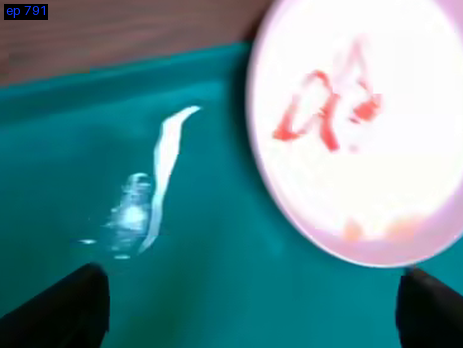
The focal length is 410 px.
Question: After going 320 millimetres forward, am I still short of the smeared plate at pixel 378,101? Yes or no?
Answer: No

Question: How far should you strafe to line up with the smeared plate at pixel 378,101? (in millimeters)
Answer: Right by 81 millimetres

